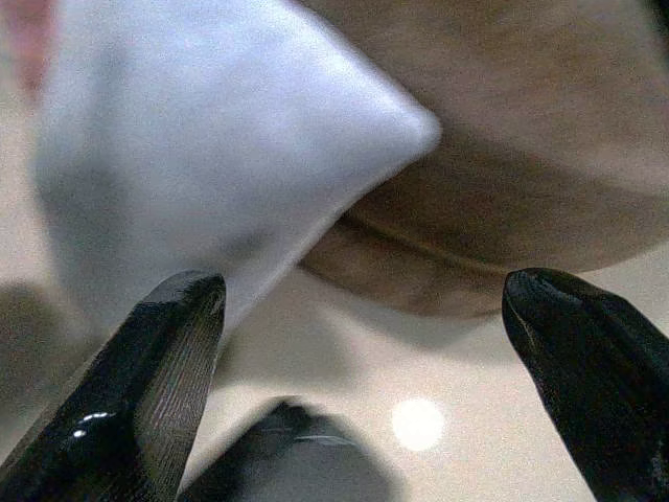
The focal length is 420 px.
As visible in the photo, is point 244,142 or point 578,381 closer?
point 578,381

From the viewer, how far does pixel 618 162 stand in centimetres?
29.5

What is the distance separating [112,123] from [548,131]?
0.286m

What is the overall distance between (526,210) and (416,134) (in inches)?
6.53

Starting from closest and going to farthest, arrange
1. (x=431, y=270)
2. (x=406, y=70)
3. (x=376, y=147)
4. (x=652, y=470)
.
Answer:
(x=652, y=470) → (x=376, y=147) → (x=406, y=70) → (x=431, y=270)

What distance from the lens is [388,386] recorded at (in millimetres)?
544

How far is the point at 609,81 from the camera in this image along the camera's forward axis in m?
0.291

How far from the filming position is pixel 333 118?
0.218 meters

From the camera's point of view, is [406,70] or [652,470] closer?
[652,470]

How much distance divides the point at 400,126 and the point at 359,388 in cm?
39.6

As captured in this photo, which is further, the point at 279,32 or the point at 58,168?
the point at 58,168

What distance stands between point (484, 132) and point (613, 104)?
90 mm

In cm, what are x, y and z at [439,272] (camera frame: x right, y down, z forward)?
(11.3, 2.4, 44.6)

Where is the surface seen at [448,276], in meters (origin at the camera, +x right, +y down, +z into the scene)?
(0.124, 0.029, 0.448)

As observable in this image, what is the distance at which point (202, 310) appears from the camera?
0.272 feet

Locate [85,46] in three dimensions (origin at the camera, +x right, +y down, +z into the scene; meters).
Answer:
(-0.151, -0.124, 0.254)

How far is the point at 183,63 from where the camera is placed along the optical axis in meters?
0.230

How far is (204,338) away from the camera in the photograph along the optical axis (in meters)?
0.085

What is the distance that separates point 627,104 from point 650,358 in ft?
0.996

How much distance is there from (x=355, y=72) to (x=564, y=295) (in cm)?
17.5

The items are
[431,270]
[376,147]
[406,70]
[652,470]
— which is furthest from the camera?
[431,270]

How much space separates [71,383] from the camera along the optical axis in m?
0.061

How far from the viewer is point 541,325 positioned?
0.087m
